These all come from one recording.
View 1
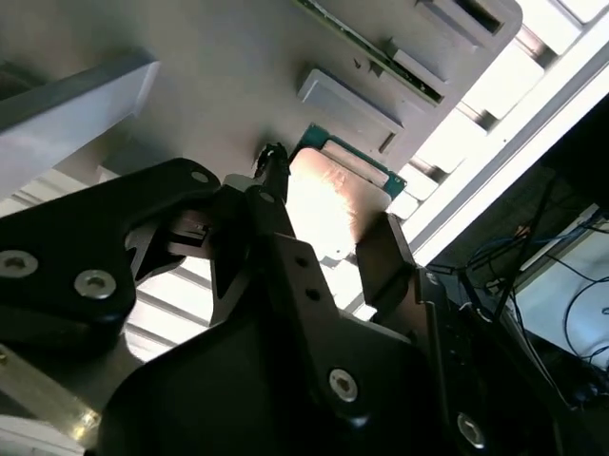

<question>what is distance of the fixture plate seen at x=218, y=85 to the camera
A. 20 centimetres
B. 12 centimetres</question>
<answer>A</answer>
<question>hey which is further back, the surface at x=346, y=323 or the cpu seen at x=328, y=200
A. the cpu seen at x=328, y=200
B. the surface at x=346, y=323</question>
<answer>A</answer>
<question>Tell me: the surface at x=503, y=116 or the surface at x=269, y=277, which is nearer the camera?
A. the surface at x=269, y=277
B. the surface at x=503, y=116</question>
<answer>A</answer>
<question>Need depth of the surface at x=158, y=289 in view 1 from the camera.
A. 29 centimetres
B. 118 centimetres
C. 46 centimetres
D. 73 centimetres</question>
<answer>A</answer>
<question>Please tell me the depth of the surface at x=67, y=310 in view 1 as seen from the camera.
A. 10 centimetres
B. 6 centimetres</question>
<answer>B</answer>
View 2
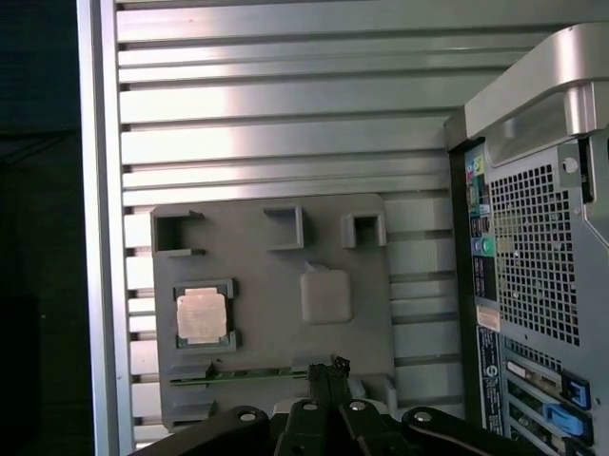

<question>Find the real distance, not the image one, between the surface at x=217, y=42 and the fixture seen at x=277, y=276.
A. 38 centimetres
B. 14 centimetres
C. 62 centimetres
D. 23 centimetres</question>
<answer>D</answer>
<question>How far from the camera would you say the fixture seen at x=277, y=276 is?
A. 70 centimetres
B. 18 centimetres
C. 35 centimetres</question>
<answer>C</answer>
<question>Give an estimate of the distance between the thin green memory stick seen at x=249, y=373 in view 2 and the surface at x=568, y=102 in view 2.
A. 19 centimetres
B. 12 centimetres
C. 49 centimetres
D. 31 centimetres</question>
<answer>D</answer>
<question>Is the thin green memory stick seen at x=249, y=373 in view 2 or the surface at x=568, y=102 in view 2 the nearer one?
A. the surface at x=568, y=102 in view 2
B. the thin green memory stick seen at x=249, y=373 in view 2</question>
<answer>A</answer>
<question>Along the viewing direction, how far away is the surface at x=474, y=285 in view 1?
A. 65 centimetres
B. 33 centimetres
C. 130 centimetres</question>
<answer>C</answer>
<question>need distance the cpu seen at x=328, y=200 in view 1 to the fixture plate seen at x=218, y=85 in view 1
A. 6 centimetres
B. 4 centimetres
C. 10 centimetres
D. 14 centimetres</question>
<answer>C</answer>
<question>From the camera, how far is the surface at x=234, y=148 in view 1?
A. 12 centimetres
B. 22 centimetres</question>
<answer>B</answer>
